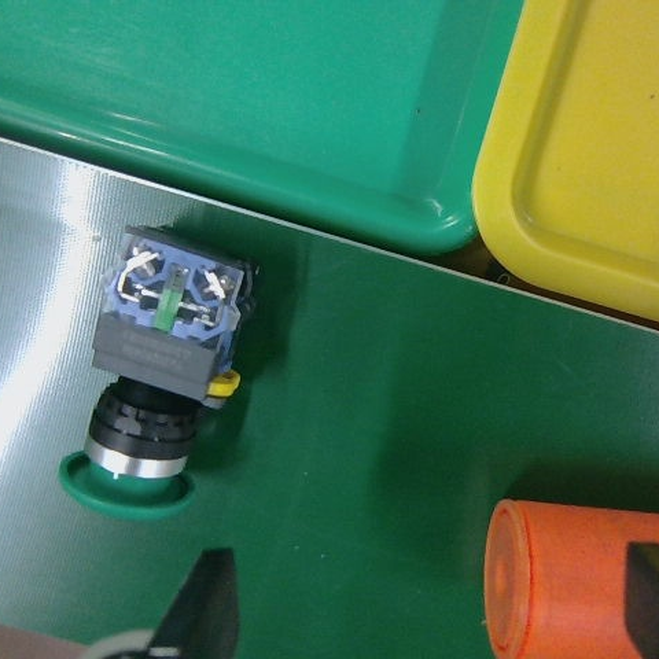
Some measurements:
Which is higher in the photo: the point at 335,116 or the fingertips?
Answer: the point at 335,116
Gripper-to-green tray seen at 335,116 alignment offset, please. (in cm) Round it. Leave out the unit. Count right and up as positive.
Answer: [-3, +13]
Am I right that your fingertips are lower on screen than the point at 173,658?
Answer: no
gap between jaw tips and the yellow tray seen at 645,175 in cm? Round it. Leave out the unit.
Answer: 19
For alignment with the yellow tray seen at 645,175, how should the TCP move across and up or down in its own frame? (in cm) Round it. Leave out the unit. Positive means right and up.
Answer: [+10, +11]
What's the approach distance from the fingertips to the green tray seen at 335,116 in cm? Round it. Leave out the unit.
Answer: 11
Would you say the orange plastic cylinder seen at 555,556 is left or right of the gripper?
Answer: right
